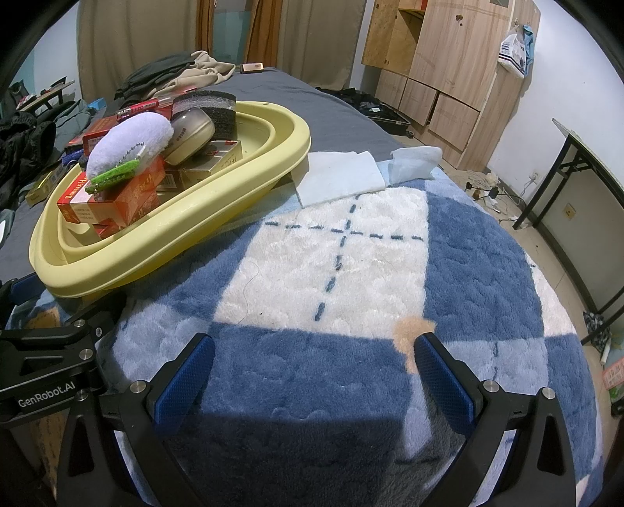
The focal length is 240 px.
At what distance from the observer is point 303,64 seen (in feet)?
4.218

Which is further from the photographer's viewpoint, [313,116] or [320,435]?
[313,116]

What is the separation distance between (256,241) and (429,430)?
0.440 ft

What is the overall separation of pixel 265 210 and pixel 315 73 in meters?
1.873

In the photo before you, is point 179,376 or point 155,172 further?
point 155,172

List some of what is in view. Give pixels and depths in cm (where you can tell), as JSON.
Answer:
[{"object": "round beige tin", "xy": [191, 133], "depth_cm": 13.5}, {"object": "blue-and-white blanket", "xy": [332, 265], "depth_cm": 12.9}, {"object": "folding table", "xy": [585, 164]}, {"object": "basin", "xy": [234, 172], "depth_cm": 12.5}]

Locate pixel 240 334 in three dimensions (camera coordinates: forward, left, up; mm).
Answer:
(105, 35, -32)

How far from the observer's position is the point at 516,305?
4.40 inches

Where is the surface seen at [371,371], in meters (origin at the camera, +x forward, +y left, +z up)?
(0.095, -0.024, -0.046)

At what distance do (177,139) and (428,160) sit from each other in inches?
7.94

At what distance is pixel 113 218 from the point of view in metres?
0.108

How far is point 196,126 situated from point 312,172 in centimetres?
9.5

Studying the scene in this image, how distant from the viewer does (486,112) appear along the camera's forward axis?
3.050 feet

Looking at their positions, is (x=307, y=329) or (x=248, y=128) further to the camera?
(x=248, y=128)

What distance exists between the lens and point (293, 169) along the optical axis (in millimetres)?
164

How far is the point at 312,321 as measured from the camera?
11.0 centimetres

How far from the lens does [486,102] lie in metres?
0.865

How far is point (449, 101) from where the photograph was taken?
3.513 ft
